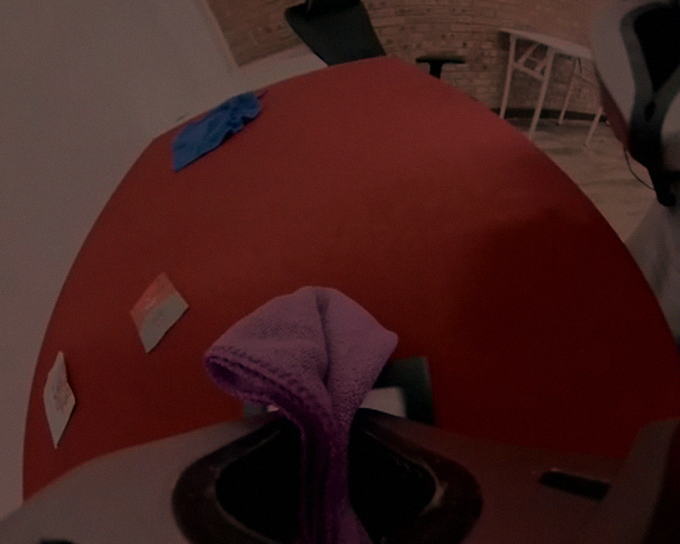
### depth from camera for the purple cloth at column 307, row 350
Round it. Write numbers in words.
Nine centimetres

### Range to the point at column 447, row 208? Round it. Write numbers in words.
Twenty-one centimetres

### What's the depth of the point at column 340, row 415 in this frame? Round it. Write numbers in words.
Nine centimetres

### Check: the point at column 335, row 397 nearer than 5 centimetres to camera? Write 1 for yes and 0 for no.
0

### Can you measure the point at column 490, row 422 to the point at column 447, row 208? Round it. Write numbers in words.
Eighteen centimetres

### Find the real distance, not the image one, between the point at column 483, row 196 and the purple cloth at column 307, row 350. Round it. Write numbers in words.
Twenty-two centimetres

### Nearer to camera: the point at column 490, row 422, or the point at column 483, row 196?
The point at column 490, row 422

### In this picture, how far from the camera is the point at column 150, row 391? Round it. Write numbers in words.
Fifteen centimetres

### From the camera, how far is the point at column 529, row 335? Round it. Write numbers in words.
Fourteen centimetres

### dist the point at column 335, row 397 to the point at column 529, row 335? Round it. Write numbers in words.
Fourteen centimetres

